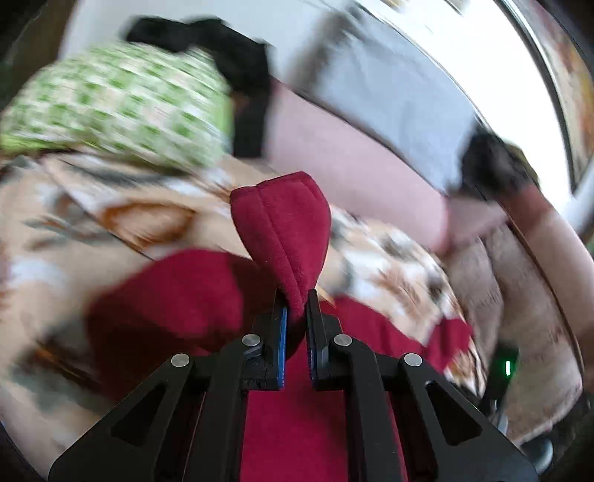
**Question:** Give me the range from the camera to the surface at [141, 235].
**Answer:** That's 24.5 cm.

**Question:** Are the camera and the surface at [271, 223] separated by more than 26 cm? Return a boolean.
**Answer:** false

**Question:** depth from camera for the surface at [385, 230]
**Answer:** The depth is 56.7 cm.

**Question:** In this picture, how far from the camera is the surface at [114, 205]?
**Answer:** About 24.5 cm from the camera.

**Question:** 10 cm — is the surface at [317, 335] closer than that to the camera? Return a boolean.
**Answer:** true

